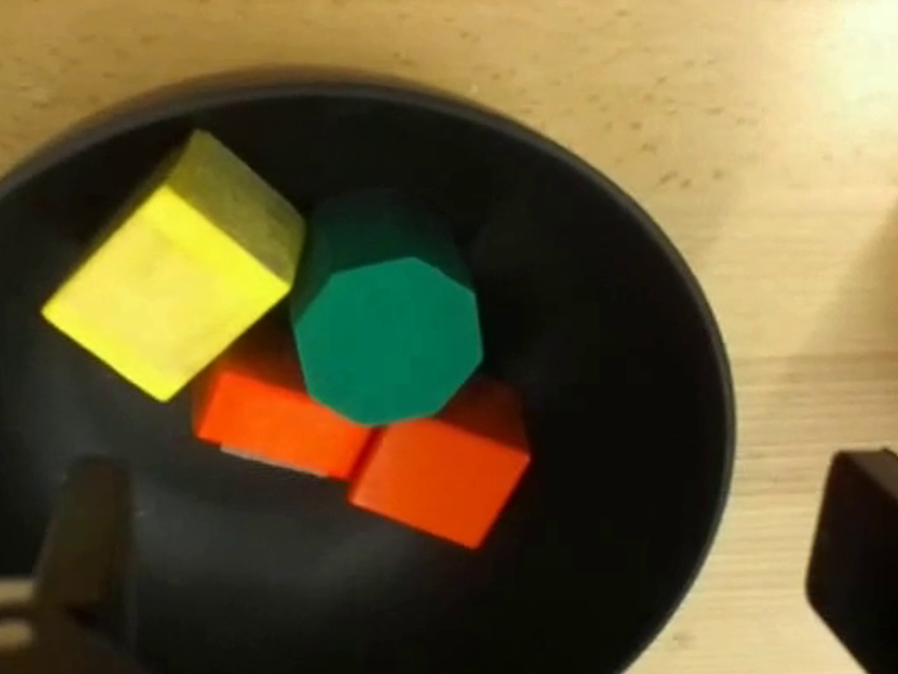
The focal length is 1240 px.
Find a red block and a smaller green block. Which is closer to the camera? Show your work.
Red block: pixel (444, 465), depth ≈ 27.4 cm
Smaller green block: pixel (384, 304), depth ≈ 24.4 cm
Comparison: 24.4 < 27.4
Closer to the camera: smaller green block
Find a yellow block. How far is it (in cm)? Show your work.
Pixel: (188, 271)
Opposite edges: (106, 363), (266, 184)
Apparent size = √((266 - 106)² + (363 - 184)²) = 240 px
Physical size ≈ 4.9 cm
Distance = focal length · physical size / apparent size = 1240 · 4.9 / 240 = 25.3 cm
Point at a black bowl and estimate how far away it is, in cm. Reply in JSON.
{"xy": [414, 642], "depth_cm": 29.5}
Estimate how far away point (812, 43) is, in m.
0.26
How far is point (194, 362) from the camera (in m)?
0.25
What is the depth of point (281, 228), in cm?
25.2
